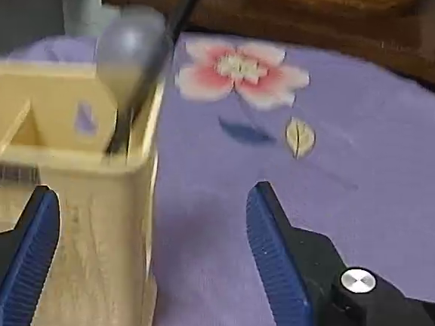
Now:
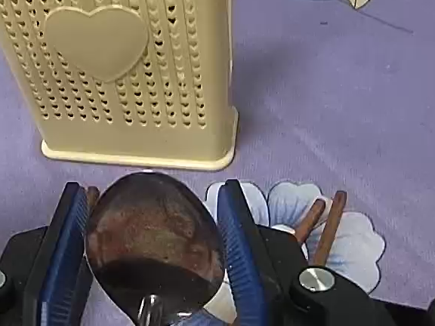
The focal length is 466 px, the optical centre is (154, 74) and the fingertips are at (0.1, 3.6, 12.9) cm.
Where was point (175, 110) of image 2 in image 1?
[84, 305]
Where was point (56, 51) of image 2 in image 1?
out of view
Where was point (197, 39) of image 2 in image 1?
[106, 251]
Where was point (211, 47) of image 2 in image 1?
[122, 259]
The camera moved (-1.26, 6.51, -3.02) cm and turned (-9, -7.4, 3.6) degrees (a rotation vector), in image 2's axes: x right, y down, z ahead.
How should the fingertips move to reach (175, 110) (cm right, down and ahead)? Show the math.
In image 1: (84, 305)
Lens distortion: too large to triangulate
Estimated depth ≈ 26.7 cm
Right of the camera = (x - centre x) * depth / focal length = (175 - 154) * 26.7 / 466 = 1.2 cm
Down from the camera = (y - centre y) * depth / focal length = (110 - 74) * 26.7 / 466 = 2.1 cm
Offset = (right, down, depth) - fingertips = (1.2, 2.1, 26.7) - (0.1, 3.6, 12.9) = (1.1, -1.5, 13.8) cm
Between the fingers? no
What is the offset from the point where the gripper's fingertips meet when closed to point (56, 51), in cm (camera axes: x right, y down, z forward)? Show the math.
In image 1: out of view, so can't triangulate
Estimated depth ≈ 25.5 cm
Right of the camera = (x - centre x) * depth / focal length = (56 - 154) * 25.5 / 466 = -5.4 cm
Down from the camera = (y - centre y) * depth / focal length = (51 - 74) * 25.5 / 466 = -1.3 cm
Offset = (right, down, depth) - fingertips = (-5.4, -1.3, 25.5) - (0.1, 3.6, 12.9) = (-5.5, -4.9, 12.6) cm
Between the fingers? no
